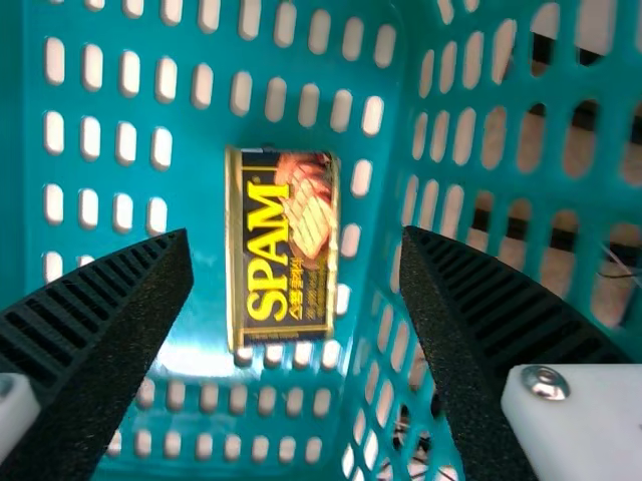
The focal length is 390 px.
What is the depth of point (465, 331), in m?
0.09
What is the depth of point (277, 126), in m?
0.20
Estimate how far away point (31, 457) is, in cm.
6.4
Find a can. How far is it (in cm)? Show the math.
Location: (283, 246)
Edges: (282, 152), (282, 341)
Span in the image = 341 - 152 = 189 px
True span ≈ 8.3 cm
Depth = focal length × true span / span in the image = 390 × 8.3 / 189 = 17.1 cm
